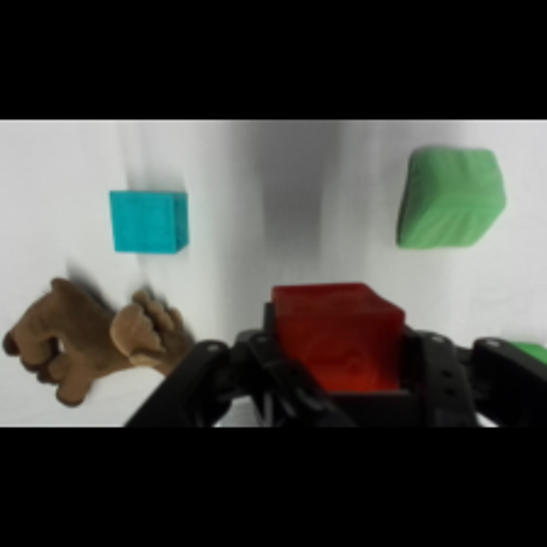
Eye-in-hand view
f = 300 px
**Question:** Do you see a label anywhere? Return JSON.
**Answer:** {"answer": false}

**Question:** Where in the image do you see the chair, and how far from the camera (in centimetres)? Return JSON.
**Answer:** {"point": null, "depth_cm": null}

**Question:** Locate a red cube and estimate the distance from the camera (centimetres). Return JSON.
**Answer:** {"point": [338, 335], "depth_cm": 12.6}

